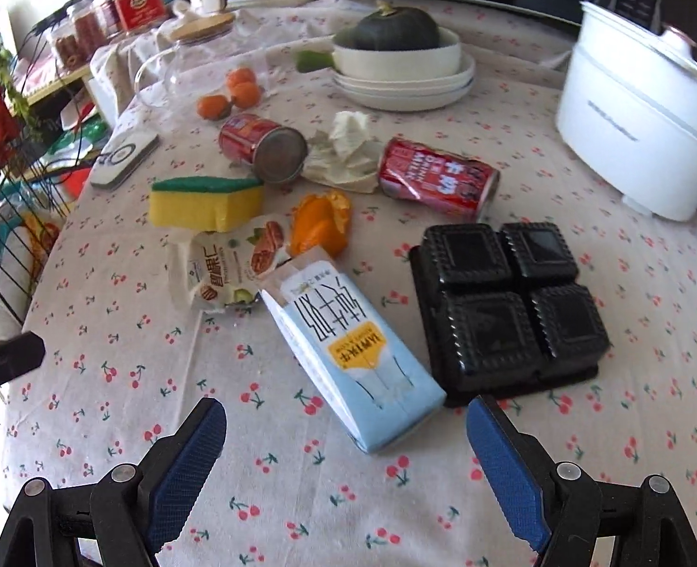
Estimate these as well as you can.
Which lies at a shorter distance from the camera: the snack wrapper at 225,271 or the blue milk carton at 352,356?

the blue milk carton

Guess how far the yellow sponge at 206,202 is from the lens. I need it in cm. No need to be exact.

around 20 cm

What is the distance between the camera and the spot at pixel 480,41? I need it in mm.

around 363 mm

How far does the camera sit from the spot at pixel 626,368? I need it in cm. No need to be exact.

around 17 cm

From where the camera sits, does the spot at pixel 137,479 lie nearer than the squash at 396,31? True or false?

true

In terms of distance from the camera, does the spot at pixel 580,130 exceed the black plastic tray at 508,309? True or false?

true

